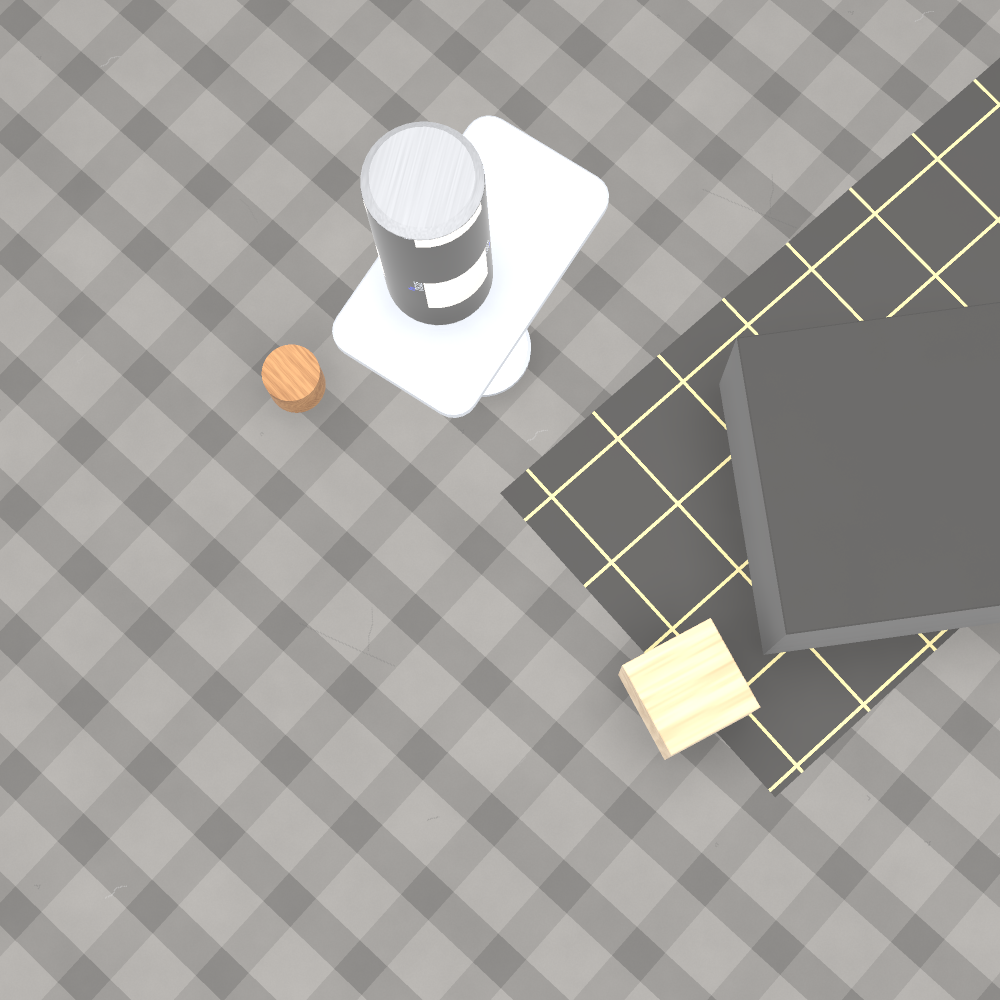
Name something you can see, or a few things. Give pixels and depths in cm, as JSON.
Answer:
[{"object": "can", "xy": [429, 221], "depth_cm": 75.4}, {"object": "cube", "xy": [687, 688], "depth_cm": 95.3}]

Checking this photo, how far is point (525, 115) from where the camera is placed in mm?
1075

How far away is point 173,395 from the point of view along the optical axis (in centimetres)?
104.7

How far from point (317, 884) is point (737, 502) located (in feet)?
1.05

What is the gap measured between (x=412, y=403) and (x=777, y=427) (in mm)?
224

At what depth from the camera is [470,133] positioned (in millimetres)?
903

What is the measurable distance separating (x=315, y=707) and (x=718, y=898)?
247mm

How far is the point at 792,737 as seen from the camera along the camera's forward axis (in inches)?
39.38

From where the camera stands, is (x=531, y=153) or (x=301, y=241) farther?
(x=301, y=241)

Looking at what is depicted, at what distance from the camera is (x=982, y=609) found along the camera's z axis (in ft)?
3.03

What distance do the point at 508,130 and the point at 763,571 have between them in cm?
27.0

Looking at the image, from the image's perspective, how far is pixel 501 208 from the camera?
0.90m

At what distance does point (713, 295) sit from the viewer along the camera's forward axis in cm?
105.1

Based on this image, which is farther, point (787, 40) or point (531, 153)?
point (787, 40)

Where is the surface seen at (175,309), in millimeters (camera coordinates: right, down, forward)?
(-191, -112, 1057)

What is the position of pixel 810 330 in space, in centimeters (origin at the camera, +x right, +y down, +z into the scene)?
(16.3, -8.9, 94.4)

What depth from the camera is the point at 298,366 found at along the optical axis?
101.9 cm
